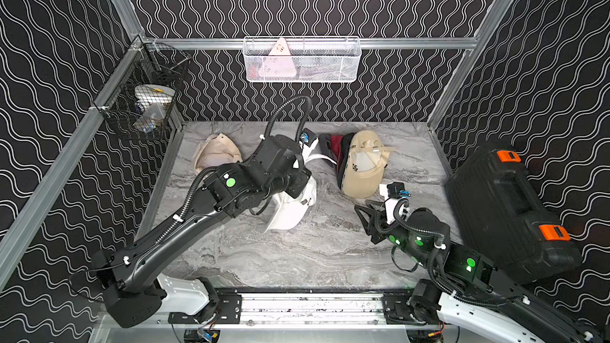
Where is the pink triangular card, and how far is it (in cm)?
(275, 67), 89.4 cm
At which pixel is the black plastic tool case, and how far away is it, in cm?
(494, 193), 75.6 cm
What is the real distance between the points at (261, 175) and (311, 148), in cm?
15.5
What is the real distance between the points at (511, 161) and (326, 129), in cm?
66.9
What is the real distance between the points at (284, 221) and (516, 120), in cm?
110.8
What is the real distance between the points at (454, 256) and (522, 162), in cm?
44.6
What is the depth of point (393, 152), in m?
1.127
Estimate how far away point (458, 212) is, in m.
0.901
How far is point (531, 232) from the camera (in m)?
0.641
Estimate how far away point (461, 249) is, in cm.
52.4
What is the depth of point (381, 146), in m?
1.027
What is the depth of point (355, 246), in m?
0.878
